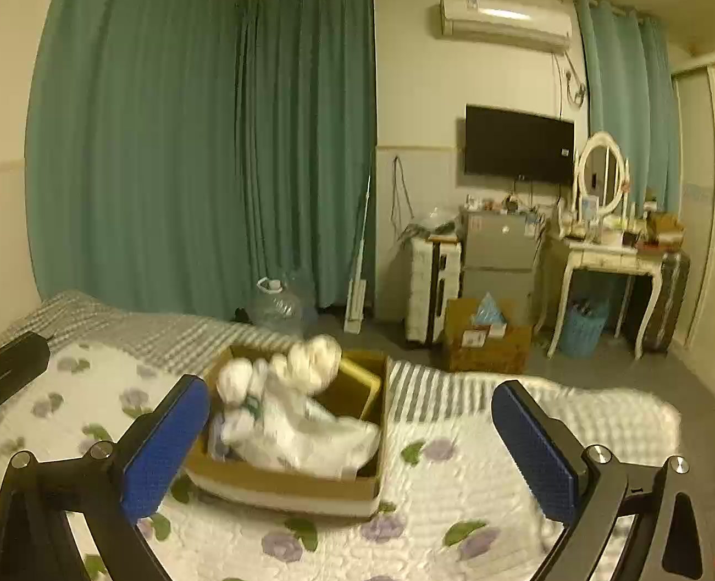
The z-distance from the camera to point column 537, row 135 is 1.65 m.
The real-world distance between point column 108, row 333 and point column 404, row 21 is approximately 2.26 m.
Between point column 537, row 135 and point column 359, row 87, the distance is 1.14 m.
Point column 359, row 87 lies at roughly 1.87 m from the camera.
The distance between the lens and point column 311, row 108 is 1.94 m.
